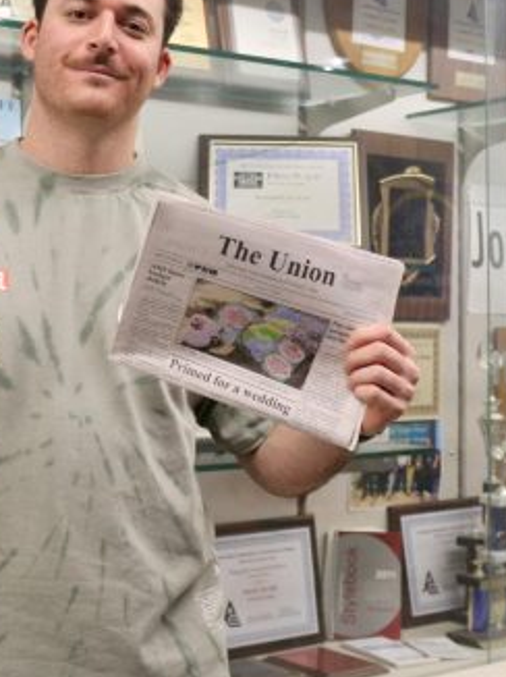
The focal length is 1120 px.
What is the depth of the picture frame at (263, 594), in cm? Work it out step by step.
Edges: (263, 519), (278, 648)
Actual span ~ 23.3 cm
Span in the image = sqrt((278 - 263)**2 + (648 - 519)**2) = 130 px
Depth = focal length * actual span / span in the image = 1120 * 23.3 / 130 = 200.7 cm
